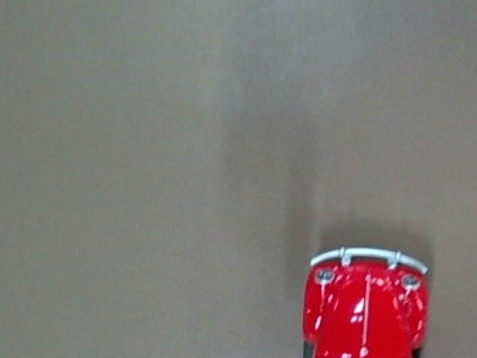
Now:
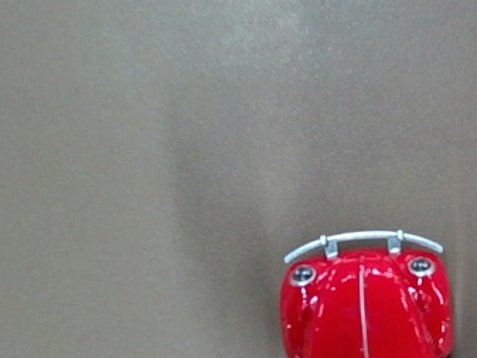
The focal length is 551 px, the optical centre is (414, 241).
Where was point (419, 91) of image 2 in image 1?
[423, 135]
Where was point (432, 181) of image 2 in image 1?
[425, 203]
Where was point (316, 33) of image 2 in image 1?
[349, 83]
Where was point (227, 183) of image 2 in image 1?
[269, 189]
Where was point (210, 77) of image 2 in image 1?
[264, 107]
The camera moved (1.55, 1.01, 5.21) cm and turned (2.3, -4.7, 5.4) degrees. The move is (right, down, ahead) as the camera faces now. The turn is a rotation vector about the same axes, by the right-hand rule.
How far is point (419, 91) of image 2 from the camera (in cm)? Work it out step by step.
Match in image 1: (423, 135)
Lens distortion: small
With the camera's turn undone = (423, 135) rotated by (-2.3, 4.7, -5.4) degrees = (459, 155)
Shift in y = 155 - 91 = 64 px
Pixels from centre = 155 - 241 = -86 px
Depth = (focal length × move down - pixels from centre × move ahead) / shift = (551 × 1.01 - (-86) × 5.21) / 64 = (556.51 - (-448.06)) / 64 = 1004.57 / 64 = 15.7 cm
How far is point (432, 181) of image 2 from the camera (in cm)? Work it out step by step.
Match in image 1: (425, 203)
Lens distortion: small
With the camera's turn undone = (425, 203) rotated by (-2.3, 4.7, -5.4) degrees = (468, 222)
Shift in y = 222 - 181 = 41 px
Pixels from centre = 222 - 241 = -19 px
Depth = (focal length × move down - pixels from centre × move ahead) / shift = (551 × 1.01 - (-19) × 5.21) / 41 = (556.51 - (-98.99)) / 41 = 655.5 / 41 = 16.0 cm
